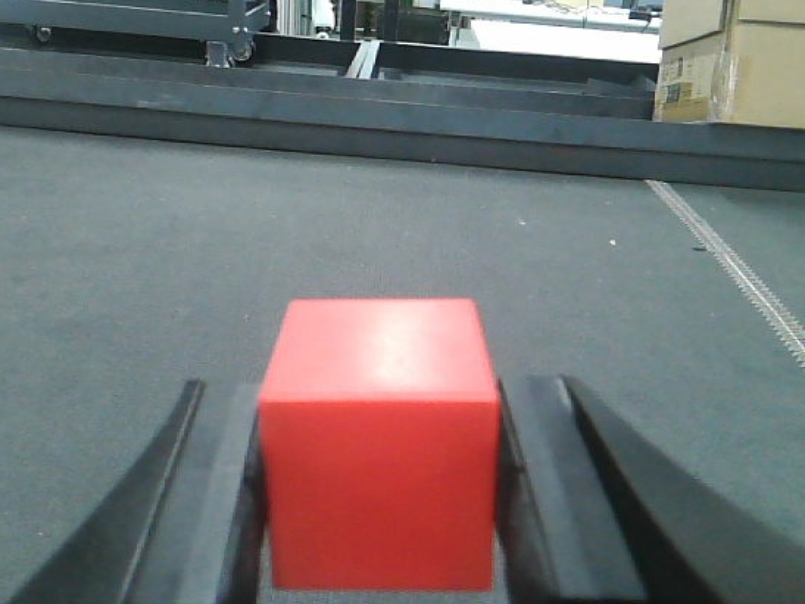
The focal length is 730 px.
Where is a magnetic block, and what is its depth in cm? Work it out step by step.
Position in the image: (380, 438)
Endpoints: (261, 444), (498, 444)
Span in pixels = 498 − 261 = 237 px
Actual span ≈ 3.4 cm
Depth = focal length × actual span ÷ span in pixels = 730 × 3.4 ÷ 237 = 10.5 cm
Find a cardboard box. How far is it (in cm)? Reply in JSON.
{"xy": [763, 19], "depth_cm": 85.1}
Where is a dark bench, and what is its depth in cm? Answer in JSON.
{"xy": [124, 239], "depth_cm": 69.9}
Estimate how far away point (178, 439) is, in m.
0.095
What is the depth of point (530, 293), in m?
0.648
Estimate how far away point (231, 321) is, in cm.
57.5
